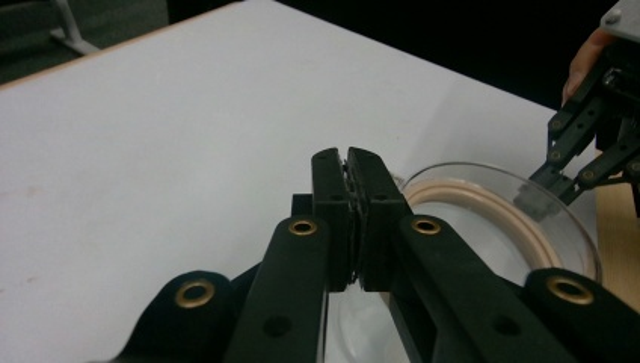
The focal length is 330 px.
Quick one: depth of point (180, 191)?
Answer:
~24.5 cm.
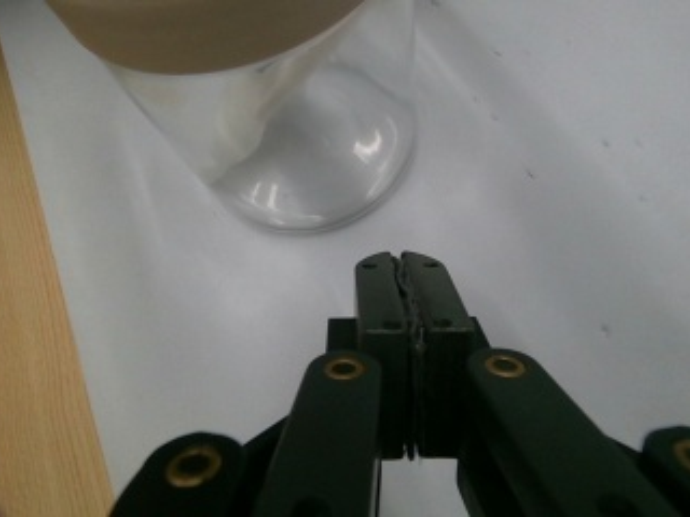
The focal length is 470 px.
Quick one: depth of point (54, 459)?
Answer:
~15.7 cm.
